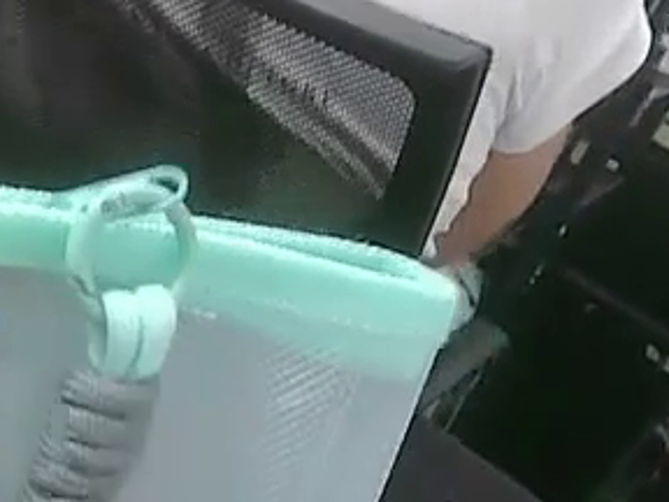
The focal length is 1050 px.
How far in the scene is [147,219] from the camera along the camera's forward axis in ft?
0.574

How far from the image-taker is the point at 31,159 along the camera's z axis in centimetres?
59.8

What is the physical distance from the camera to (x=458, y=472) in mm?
530

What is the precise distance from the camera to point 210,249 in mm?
177

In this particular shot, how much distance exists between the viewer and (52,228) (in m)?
0.169

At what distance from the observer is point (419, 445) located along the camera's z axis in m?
0.534

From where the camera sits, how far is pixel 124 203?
0.174 m

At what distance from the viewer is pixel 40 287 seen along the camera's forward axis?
17.5cm
